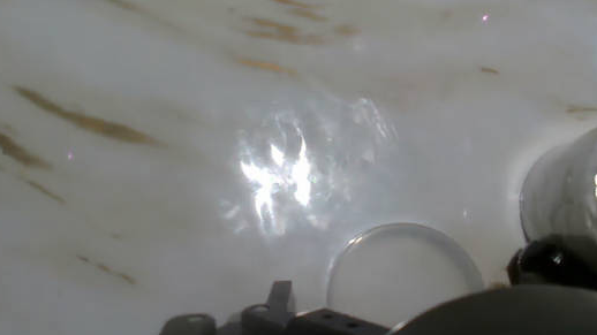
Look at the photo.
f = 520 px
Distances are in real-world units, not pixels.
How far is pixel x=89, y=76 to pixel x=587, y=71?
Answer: 23.5 cm
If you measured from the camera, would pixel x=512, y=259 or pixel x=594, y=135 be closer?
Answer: Pixel x=594, y=135
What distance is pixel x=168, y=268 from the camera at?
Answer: 23.0 cm
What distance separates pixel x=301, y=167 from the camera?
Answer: 23.7 cm
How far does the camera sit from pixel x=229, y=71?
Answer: 24.6 cm
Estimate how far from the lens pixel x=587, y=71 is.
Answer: 24.4 cm
